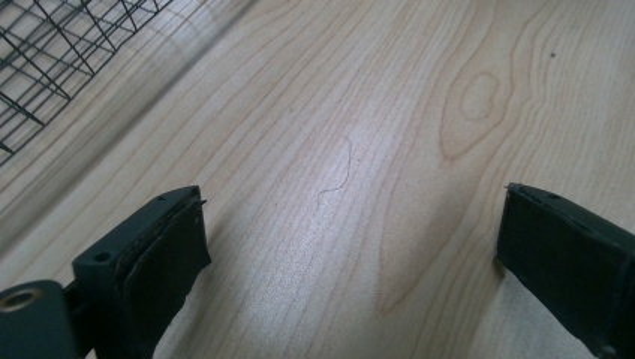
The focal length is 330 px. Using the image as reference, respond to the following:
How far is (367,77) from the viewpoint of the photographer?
0.131 metres

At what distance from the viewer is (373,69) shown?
133mm

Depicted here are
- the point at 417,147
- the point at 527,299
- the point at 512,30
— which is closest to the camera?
the point at 527,299

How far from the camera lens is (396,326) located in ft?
0.304

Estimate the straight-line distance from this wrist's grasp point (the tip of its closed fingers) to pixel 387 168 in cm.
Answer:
1.9

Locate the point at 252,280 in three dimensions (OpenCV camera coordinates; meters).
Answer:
(-0.020, 0.031, 0.099)

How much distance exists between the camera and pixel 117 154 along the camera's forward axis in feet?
0.390

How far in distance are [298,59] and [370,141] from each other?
49 millimetres

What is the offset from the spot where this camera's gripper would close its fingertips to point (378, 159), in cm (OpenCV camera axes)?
(1.2, -1.5, 0.2)

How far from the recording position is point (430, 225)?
10.5cm

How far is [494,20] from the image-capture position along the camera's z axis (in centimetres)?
14.3

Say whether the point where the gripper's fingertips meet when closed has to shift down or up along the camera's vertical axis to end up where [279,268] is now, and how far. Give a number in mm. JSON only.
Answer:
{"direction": "down", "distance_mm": 20}

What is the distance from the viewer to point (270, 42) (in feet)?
0.459

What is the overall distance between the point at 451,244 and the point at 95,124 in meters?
0.136

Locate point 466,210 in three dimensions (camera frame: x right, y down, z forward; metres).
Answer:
(0.049, 0.010, 0.107)

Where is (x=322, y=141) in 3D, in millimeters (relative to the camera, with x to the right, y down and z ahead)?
(2, -14, 119)

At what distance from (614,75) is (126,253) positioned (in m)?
0.176

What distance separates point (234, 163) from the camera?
116mm

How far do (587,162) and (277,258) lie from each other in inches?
4.39

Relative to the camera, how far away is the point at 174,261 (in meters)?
0.072

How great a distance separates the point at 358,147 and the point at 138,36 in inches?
4.27

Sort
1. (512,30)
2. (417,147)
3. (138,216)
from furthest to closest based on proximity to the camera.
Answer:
(512,30) → (417,147) → (138,216)

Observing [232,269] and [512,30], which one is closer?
[232,269]

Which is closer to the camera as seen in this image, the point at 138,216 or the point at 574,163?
the point at 138,216

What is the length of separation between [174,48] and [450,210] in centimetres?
12.9

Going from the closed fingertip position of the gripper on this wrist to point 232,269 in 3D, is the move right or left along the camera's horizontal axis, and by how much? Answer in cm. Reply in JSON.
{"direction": "left", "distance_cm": 3.6}

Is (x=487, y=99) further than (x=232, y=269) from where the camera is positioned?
Yes
